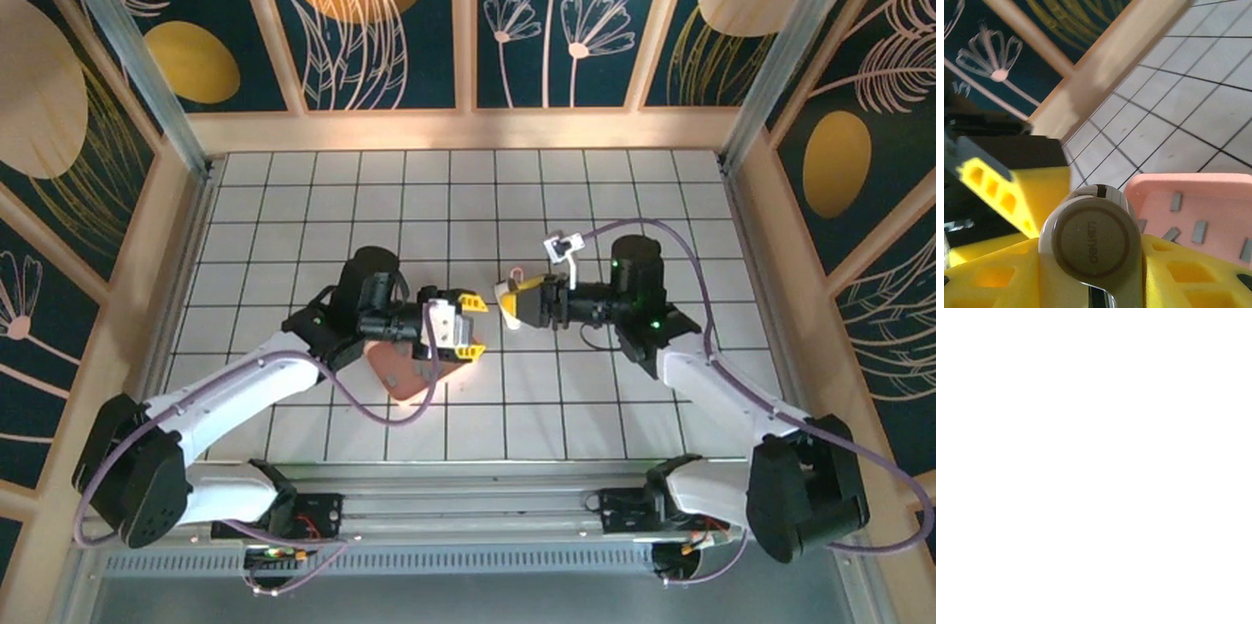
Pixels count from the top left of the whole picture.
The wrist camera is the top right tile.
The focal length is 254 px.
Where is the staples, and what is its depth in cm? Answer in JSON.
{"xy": [1198, 231], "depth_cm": 30.5}
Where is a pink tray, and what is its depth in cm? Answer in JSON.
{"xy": [1225, 193], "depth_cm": 30.5}
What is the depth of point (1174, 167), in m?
0.397
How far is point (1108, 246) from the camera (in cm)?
7.3
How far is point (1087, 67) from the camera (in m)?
0.736
